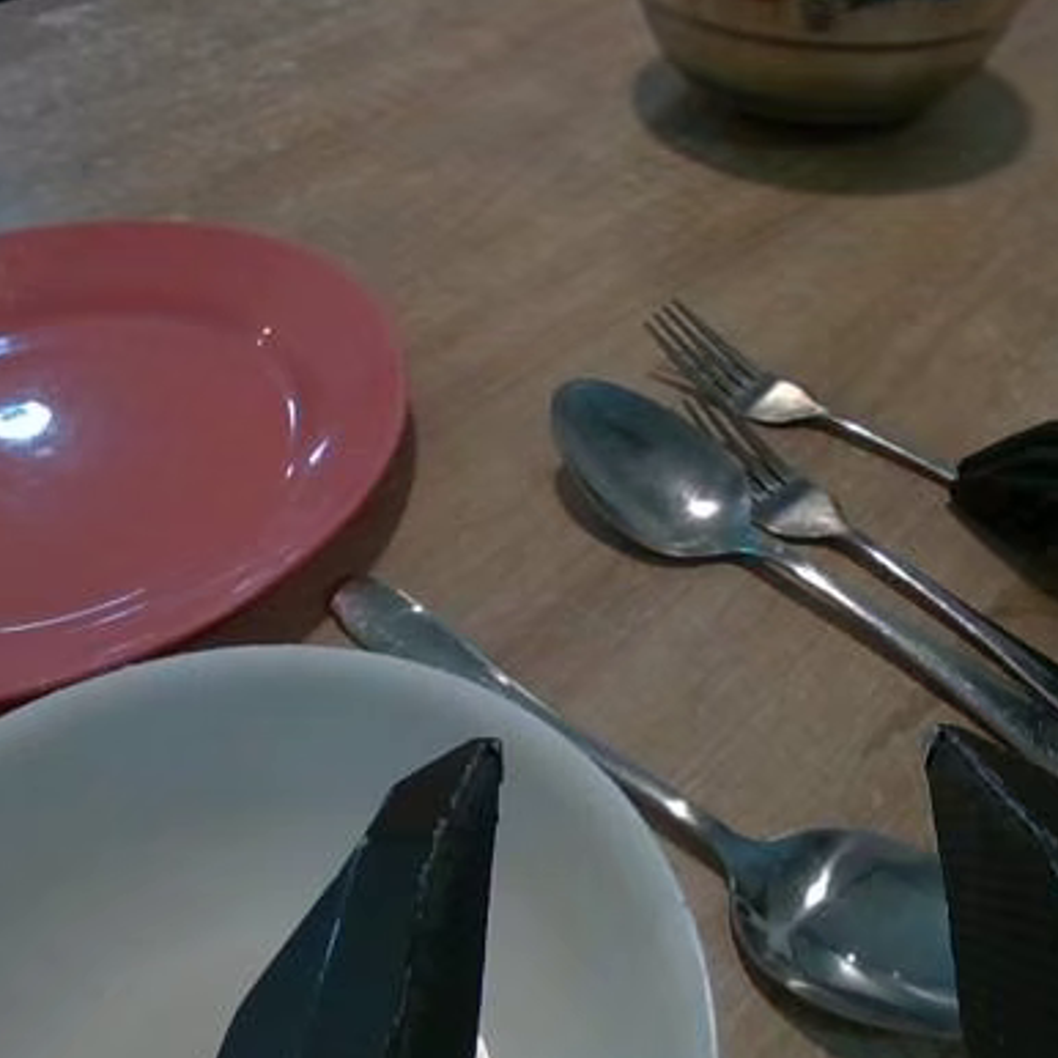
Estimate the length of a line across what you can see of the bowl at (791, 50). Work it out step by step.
True span ≈ 12.3 cm
Edge pixels: (664, 50), (990, 50)
Span in pixels = 990 − 664 = 326 px
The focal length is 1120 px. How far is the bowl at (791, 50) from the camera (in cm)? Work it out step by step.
Depth = focal length × true span ÷ span in pixels = 1120 × 12.3 ÷ 326 = 42.3 cm
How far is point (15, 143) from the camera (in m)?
0.428
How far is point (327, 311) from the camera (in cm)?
32.9
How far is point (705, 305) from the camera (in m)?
0.357
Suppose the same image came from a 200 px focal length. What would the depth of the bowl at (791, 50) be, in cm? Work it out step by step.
Depth = focal length × true span ÷ span in pixels = 200 × 12.3 ÷ 326 = 7.5 cm
